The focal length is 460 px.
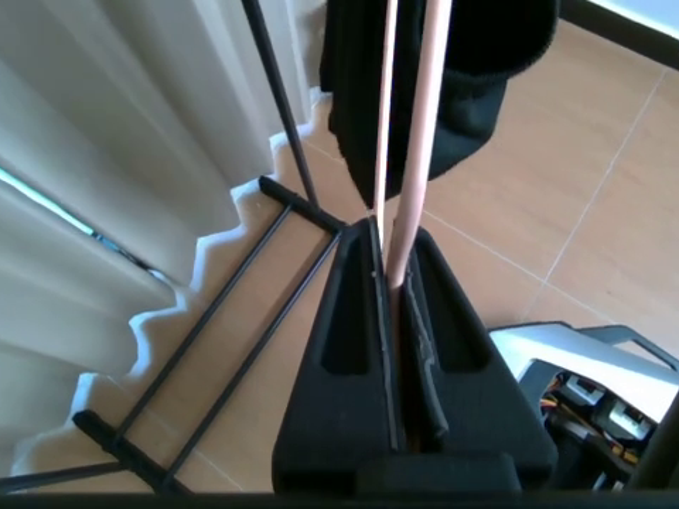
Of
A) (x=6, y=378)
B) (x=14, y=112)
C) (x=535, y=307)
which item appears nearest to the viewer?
(x=14, y=112)

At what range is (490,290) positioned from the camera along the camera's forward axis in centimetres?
117.6

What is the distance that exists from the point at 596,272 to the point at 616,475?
0.545 m

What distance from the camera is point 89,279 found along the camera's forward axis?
964 mm

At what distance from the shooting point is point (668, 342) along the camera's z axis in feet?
3.546

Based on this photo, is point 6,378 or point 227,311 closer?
point 6,378

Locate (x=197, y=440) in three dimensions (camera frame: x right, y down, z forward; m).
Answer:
(-0.344, 0.454, 1.118)

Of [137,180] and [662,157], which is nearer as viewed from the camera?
[137,180]

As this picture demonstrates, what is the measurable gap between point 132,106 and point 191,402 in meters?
0.726

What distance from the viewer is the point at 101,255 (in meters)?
0.913

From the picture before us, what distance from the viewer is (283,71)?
114.6 centimetres

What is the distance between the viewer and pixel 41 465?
1145 mm

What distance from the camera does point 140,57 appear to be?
0.836 m

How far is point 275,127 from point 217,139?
26.5cm

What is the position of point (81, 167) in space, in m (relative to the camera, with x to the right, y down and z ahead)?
(-0.449, -0.151, 0.806)

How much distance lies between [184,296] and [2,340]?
0.482 metres

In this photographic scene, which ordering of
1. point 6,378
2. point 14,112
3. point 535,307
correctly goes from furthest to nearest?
point 535,307 → point 6,378 → point 14,112

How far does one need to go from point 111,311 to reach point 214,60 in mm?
643

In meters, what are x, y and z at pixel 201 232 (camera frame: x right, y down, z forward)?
(-0.378, -0.059, 1.274)

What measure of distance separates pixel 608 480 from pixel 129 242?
1.025m

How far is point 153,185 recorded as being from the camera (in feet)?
3.315

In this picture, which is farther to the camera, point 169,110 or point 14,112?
point 169,110

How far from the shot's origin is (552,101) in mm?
1359
